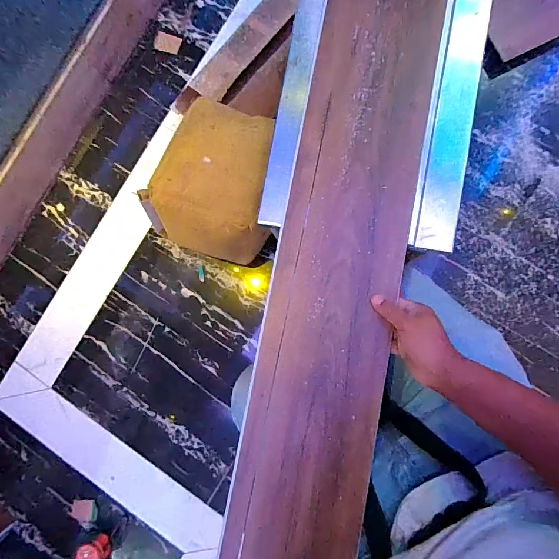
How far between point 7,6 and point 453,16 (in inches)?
30.05

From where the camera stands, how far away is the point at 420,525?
0.437 metres

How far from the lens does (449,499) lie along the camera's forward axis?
435 mm

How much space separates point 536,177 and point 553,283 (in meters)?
0.225

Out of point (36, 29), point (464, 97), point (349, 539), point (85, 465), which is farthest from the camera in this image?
point (85, 465)

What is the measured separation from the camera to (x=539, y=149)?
0.755 meters

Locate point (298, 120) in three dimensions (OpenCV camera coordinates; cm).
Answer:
(2.9, -24.4, 54.4)

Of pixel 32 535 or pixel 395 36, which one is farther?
pixel 32 535

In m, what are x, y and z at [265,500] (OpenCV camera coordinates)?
(-0.019, 0.306, 0.493)

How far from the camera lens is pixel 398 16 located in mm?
537

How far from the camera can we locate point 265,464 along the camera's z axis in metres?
0.497

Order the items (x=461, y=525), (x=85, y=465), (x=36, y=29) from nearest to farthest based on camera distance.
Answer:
(x=461, y=525) < (x=36, y=29) < (x=85, y=465)

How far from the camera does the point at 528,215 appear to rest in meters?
0.750

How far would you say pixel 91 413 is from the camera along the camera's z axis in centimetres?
83.7

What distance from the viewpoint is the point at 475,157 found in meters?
0.781

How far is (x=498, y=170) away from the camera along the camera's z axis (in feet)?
2.511

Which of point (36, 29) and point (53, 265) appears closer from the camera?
point (36, 29)

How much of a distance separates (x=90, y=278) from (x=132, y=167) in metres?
0.283

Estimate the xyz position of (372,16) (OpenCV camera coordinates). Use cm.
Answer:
(14.0, -39.8, 53.9)

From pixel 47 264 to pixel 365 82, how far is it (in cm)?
81.0

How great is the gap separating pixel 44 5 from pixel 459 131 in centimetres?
78.6

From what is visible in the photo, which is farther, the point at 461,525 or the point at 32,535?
the point at 32,535

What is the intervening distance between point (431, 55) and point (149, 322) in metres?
0.754
